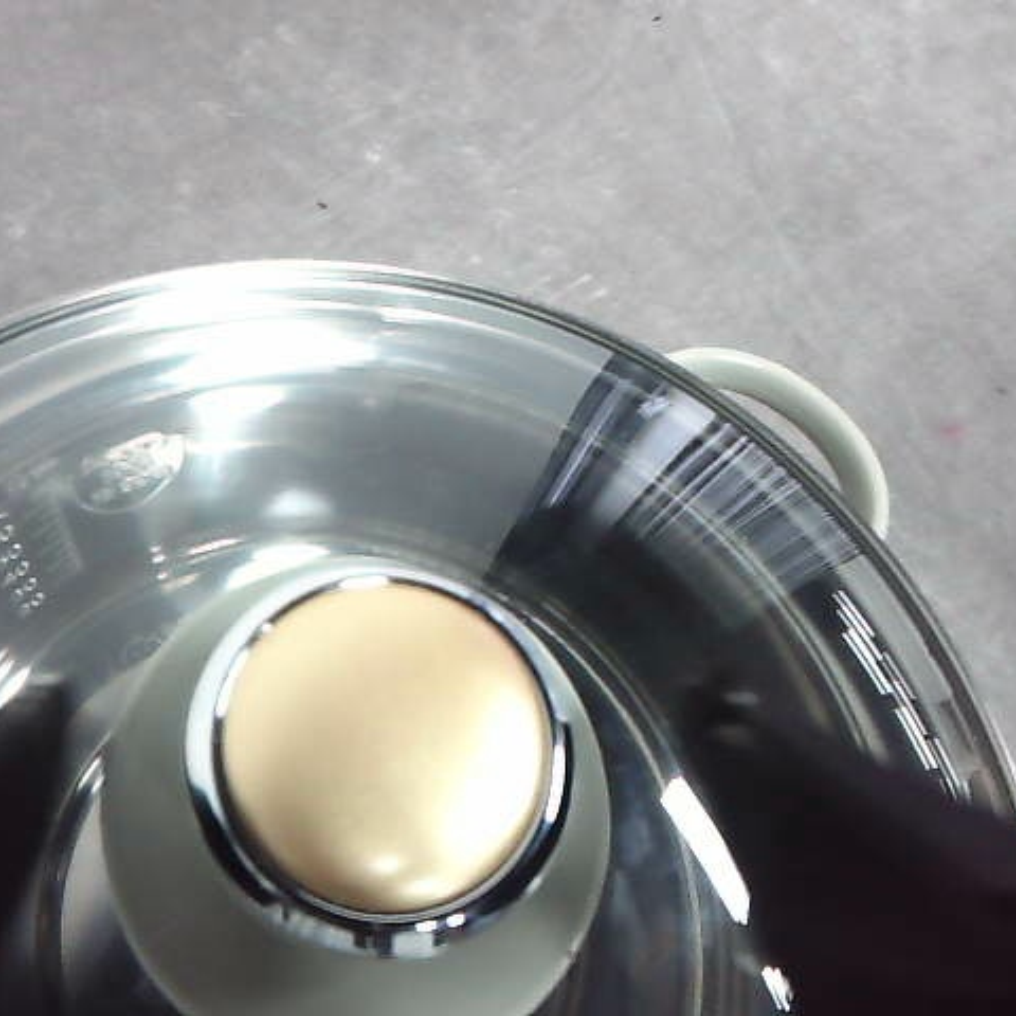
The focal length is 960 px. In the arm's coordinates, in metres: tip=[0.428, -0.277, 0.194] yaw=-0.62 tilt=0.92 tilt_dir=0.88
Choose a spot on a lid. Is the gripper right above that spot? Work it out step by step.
Lid: pixel (106, 481)
Where the gripper would land: (379, 703)
Gap right in the image: about -0.054 m
Gap up in the image: about 0.067 m
Image right, in the arm's axes = (cos(yaw), sin(yaw)) = (cos(-0.62), sin(-0.62)) = (0.814, -0.581)
Image up, in the arm's axes = (-sin(yaw), cos(yaw)) = (0.581, 0.814)
Move = gap right * image right + gap up * image up = -0.054 * (0.814, -0.581) + 0.067 * (0.581, 0.814) = (-0.005, 0.086) m
Target = tip + move = (0.428, -0.277) + (-0.005, 0.086) = (0.423, -0.191) m
Distance to move = sqrt((-0.005)^2 + 0.086^2) = 0.086 m
Lined up (within 0.02 m)? 0.086 >= 0.02, so no
